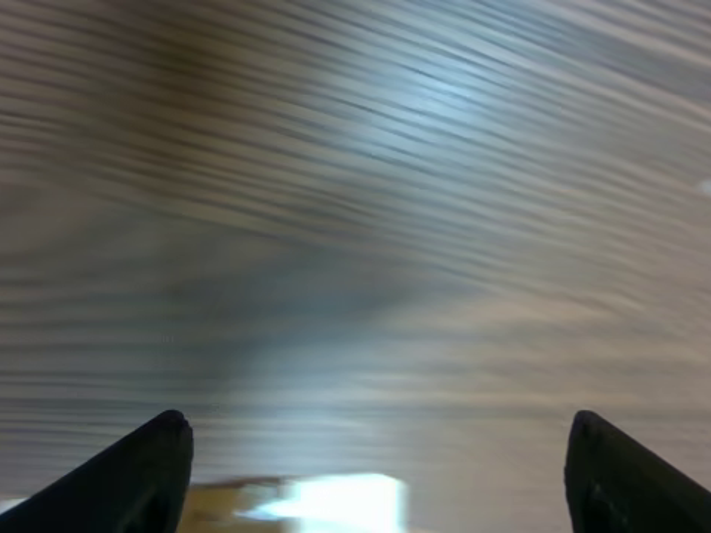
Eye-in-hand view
What's the range from the camera to the surface at (299, 499)? Spell it out. twenty centimetres
What's the range from the camera to the surface at (627, 54)? Spell it out. fifteen centimetres
What's the range from the camera to the surface at (67, 441)? Spell it out. eighteen centimetres
What's the range from the camera to the surface at (405, 119)? Spell it out. sixteen centimetres
What's the range from the camera to the surface at (480, 467)? Spell it out. twenty-one centimetres
What's the range from the camera to the surface at (619, 381)? Spell it out. twenty centimetres
